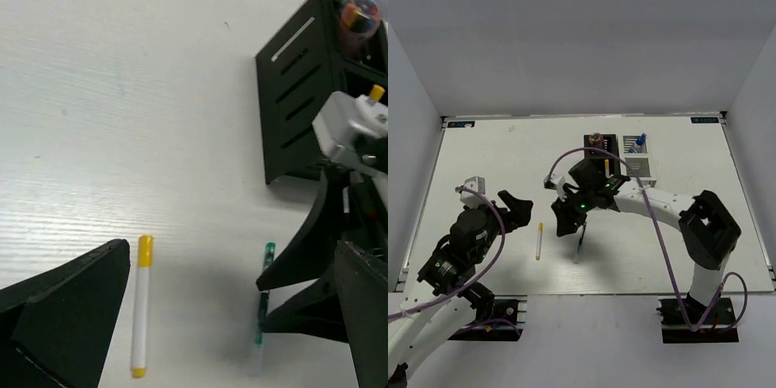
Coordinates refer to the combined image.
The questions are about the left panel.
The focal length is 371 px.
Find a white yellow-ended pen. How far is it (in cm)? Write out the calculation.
Location: (142, 302)
Endpoints: (137, 378), (145, 236)
Apparent size = √((145 − 137)² + (378 − 236)²) = 142 px
True size ≈ 12.3 cm
Distance = focal length × true size ÷ apparent size = 371 × 12.3 ÷ 142 = 32.1 cm
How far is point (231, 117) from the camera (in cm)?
45.3
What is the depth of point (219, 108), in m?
0.45
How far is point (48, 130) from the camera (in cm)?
33.4
